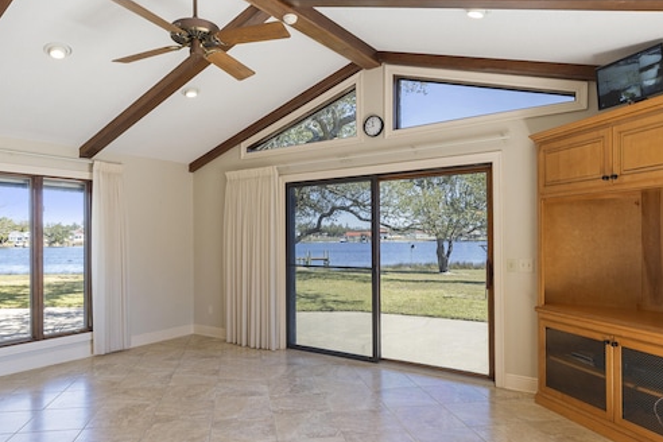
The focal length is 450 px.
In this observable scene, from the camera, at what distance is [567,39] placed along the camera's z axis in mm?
3289

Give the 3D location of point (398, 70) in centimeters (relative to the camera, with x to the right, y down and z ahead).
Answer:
(67, -153, 466)

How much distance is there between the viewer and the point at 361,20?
3.79m

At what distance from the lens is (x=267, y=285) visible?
17.7ft

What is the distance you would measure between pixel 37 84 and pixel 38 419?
276cm

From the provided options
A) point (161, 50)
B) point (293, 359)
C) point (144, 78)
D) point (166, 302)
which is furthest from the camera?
point (166, 302)

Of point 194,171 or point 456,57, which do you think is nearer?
point 456,57

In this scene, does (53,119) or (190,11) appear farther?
(53,119)

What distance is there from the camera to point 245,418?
11.0 feet

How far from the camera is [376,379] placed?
4269 millimetres

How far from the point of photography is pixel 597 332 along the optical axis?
3166 mm

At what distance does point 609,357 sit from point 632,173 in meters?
1.23

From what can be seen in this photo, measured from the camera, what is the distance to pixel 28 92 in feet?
12.7

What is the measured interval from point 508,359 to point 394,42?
3.04 metres

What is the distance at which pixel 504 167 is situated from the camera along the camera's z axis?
407 cm

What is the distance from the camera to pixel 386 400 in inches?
146

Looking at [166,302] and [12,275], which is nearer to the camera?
[12,275]

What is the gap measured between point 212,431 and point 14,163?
11.4ft

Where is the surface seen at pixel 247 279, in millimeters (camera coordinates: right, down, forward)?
(-1054, 733, 5536)

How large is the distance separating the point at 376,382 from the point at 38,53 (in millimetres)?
3979

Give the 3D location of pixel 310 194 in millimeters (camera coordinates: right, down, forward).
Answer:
(-256, -311, 5379)

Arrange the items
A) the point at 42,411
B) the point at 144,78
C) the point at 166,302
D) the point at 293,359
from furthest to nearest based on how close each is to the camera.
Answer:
the point at 166,302, the point at 293,359, the point at 144,78, the point at 42,411

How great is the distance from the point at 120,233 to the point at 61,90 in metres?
1.85
